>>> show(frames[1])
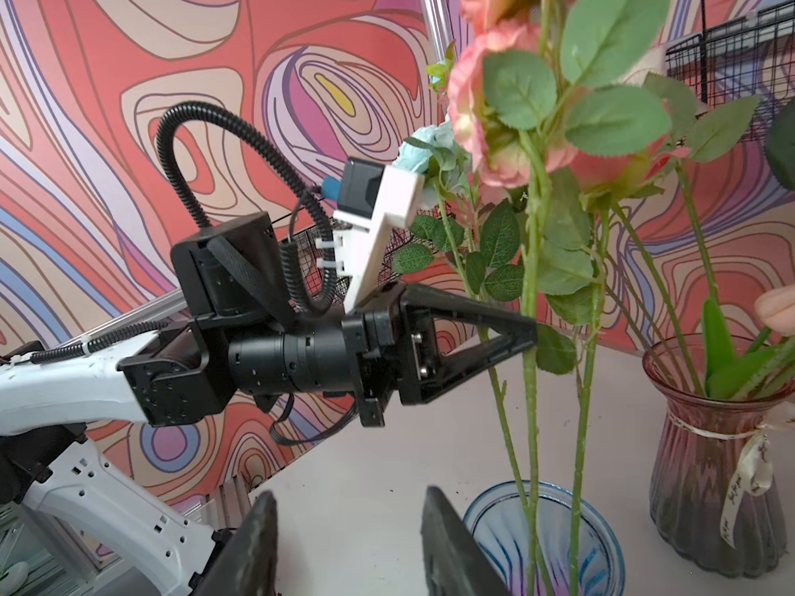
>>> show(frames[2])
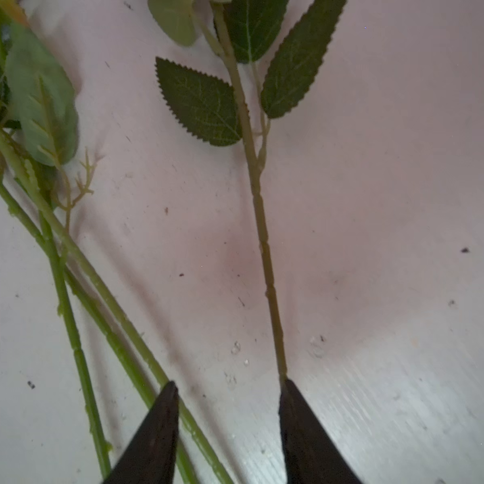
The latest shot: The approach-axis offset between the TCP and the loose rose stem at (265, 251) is five centimetres.
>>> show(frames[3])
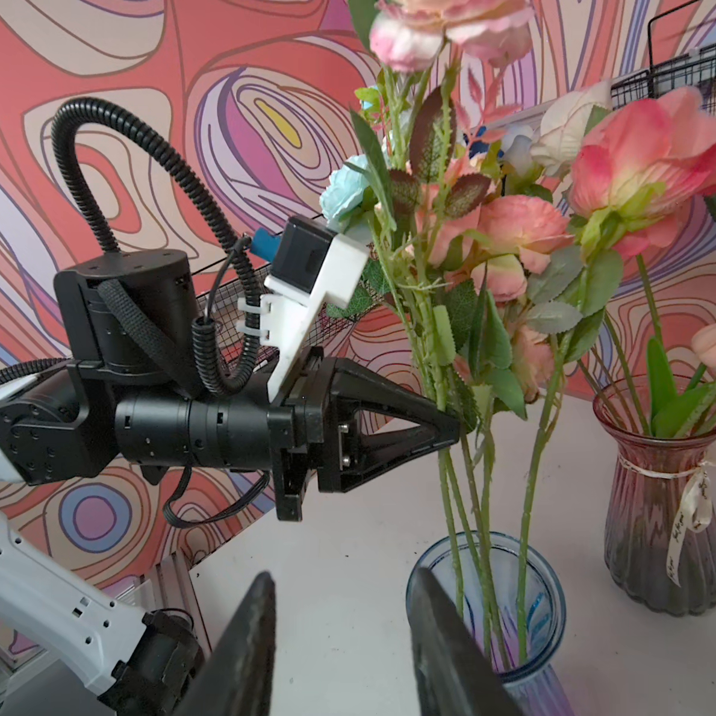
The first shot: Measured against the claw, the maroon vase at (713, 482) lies right.
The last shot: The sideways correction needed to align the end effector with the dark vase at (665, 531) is thirty centimetres to the right.
